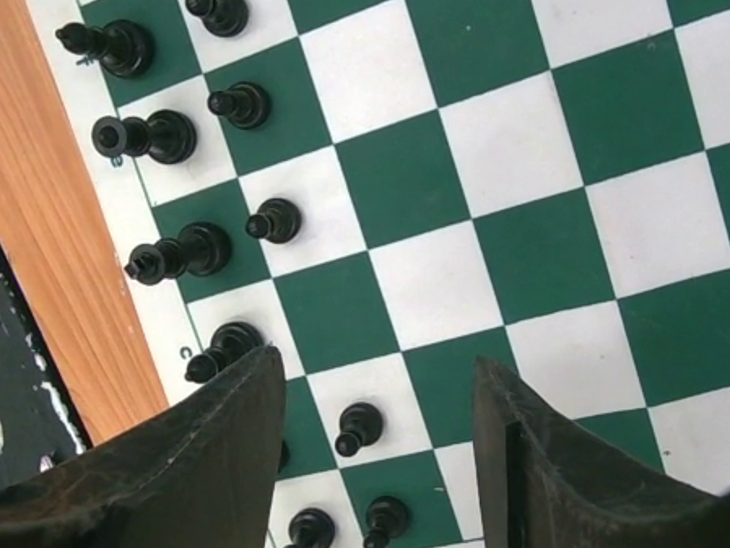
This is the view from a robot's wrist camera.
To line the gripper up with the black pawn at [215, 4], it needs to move 0.054 m left.
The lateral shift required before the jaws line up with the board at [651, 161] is 0.081 m right.
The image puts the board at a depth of 0.212 m.
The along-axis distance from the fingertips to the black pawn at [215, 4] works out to 0.127 m.
